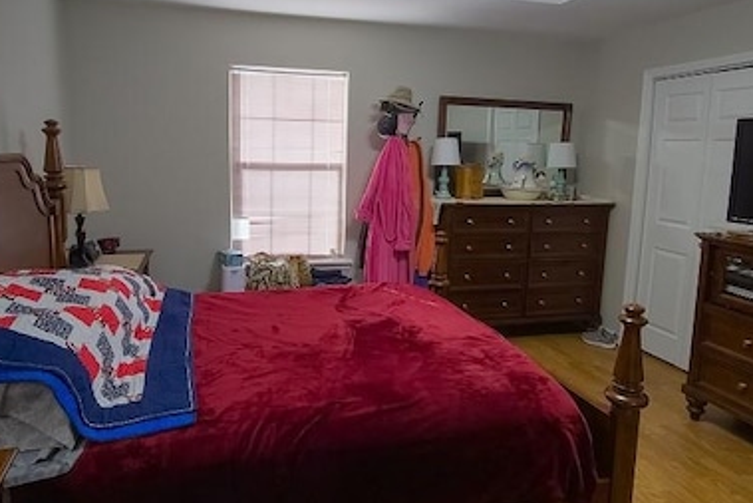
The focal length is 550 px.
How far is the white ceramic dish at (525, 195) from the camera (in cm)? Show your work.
Opposite edges: (502, 193), (542, 195)
Physical size: about 30.8 cm
Size in the image = sqrt((542 - 502)^2 + (195 - 193)^2) = 40 px
Depth = focal length * physical size / size in the image = 550 * 30.8 / 40 = 423.5 cm
